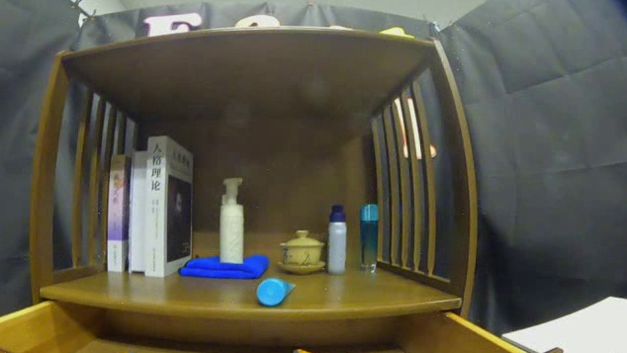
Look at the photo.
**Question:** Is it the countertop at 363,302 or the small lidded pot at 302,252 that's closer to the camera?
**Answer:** the countertop

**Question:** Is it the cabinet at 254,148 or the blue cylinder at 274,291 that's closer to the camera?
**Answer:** the blue cylinder

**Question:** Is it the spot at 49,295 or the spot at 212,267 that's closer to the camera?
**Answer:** the spot at 49,295

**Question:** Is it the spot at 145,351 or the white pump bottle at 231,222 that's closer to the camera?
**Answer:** the spot at 145,351

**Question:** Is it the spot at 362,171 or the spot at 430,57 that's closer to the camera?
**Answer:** the spot at 430,57

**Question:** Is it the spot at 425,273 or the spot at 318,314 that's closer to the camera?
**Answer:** the spot at 318,314

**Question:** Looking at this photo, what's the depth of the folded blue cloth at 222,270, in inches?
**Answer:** 19.2 inches

